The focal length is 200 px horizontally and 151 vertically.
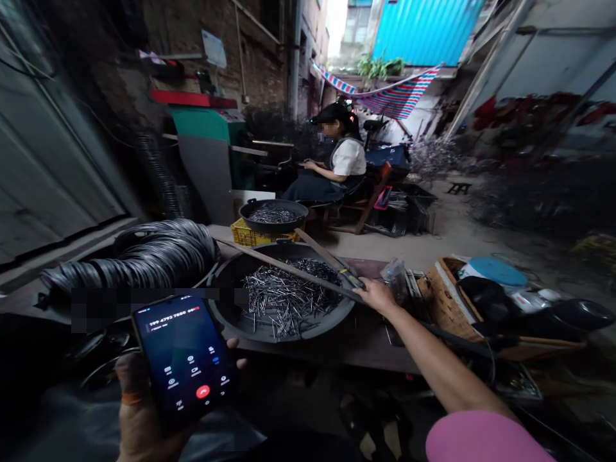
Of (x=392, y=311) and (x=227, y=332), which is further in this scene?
(x=227, y=332)

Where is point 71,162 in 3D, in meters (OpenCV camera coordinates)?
(-1.270, -0.488, 1.123)

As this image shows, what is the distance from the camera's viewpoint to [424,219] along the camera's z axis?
1.854m

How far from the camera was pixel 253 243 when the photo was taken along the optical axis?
1.413m

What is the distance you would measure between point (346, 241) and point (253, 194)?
0.887 meters

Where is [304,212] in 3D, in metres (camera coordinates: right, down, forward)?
(-0.027, -0.155, 1.327)

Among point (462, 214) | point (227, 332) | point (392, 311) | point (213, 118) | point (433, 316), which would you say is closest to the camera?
point (392, 311)

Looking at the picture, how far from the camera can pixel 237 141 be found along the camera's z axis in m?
1.362

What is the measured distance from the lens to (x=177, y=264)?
0.546 m

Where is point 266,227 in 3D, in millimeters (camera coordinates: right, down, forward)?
(-283, -30, 1374)

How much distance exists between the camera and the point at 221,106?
1217 millimetres

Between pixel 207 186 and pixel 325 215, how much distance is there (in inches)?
36.48

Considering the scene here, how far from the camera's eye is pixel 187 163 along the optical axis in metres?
1.425

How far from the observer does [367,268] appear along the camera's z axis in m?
0.731

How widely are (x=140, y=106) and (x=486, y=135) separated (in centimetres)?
541.7

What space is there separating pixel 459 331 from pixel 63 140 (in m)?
1.911

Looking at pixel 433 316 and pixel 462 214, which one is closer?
pixel 433 316

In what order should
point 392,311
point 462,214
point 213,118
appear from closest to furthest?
point 392,311 → point 213,118 → point 462,214

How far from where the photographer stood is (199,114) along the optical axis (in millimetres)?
1214

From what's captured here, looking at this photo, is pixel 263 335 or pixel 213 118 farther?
pixel 213 118

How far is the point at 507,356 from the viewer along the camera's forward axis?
0.470 metres

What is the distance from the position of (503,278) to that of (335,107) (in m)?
1.368

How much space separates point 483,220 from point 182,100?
110.57 inches
